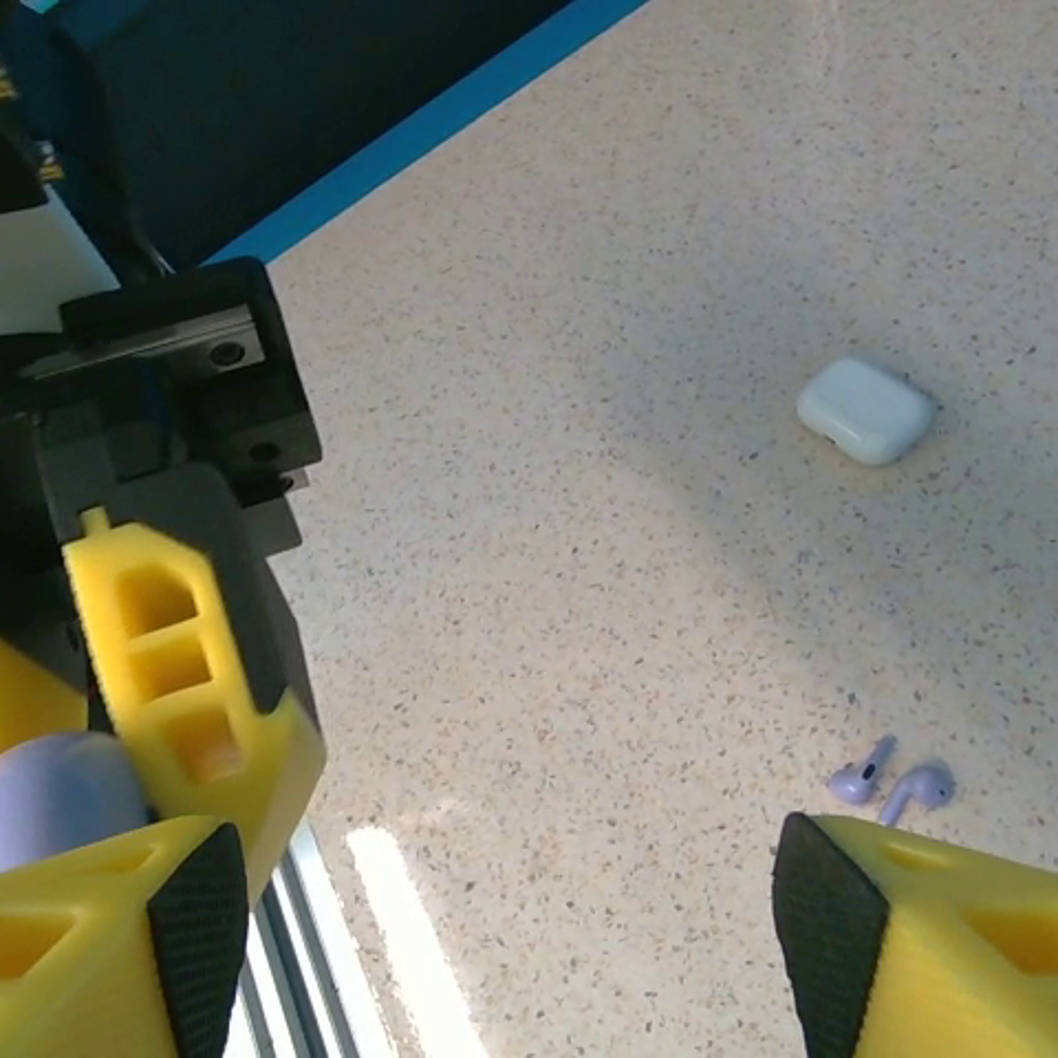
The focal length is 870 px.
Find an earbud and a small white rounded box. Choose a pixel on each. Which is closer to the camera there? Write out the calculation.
Earbud: at (926, 783), depth ≈ 34.3 cm
Small white rounded box: at (858, 406), depth ≈ 42.0 cm
Depths: 34.3 < 42.0
Closer to the camera: earbud
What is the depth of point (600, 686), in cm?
42.1
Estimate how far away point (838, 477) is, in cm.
42.8
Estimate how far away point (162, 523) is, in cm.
13.0
